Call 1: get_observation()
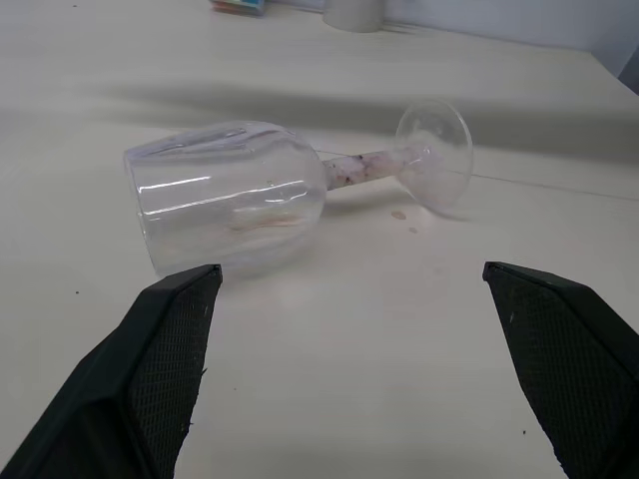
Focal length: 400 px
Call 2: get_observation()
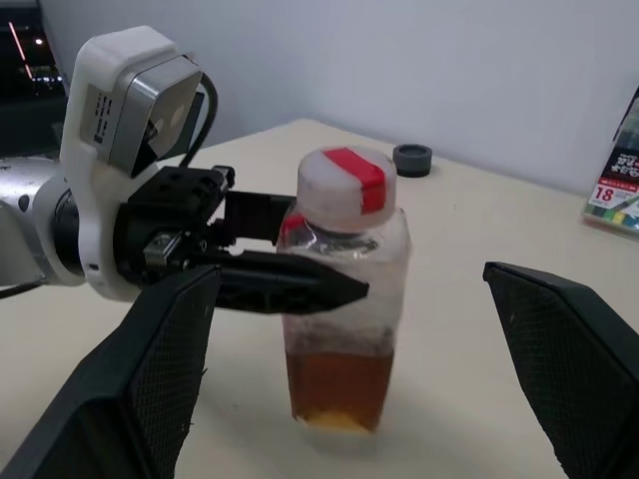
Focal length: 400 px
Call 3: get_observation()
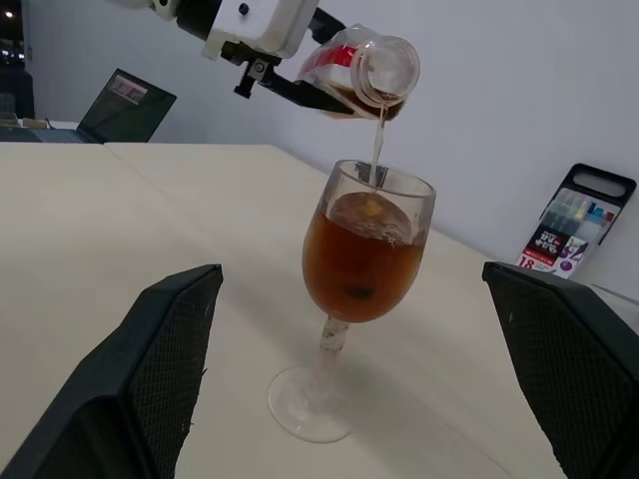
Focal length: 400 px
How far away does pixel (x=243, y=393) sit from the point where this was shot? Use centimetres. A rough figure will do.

28 cm.

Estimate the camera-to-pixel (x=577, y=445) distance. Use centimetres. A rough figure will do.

7 cm.

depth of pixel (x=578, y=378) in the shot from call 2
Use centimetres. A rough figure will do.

7 cm.

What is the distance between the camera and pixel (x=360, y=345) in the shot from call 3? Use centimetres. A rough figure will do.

37 cm.

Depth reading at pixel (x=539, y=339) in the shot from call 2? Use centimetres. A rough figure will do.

8 cm.

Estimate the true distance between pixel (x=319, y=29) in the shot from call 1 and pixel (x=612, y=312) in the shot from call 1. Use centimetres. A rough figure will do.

60 cm.

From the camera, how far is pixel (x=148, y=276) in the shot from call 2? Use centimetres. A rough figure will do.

18 cm.

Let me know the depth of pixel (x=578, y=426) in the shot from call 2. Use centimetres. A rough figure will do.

7 cm.

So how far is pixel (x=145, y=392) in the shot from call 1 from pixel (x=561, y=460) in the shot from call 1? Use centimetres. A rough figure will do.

8 cm.

